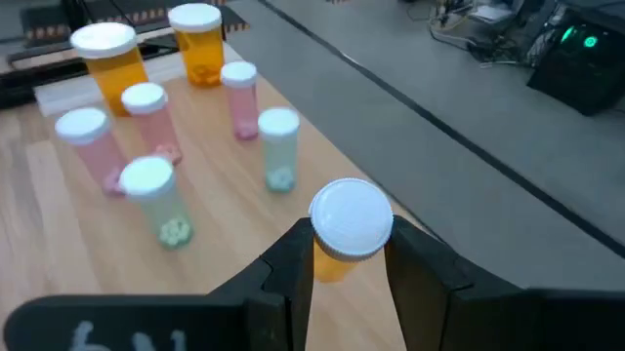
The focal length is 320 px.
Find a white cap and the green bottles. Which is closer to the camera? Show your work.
White cap: at (353, 216), depth ≈ 9.8 cm
Green bottles: at (278, 146), depth ≈ 20.5 cm
Depths: 9.8 < 20.5
Closer: white cap
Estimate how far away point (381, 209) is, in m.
0.10
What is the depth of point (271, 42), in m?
2.41
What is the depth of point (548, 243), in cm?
138.8
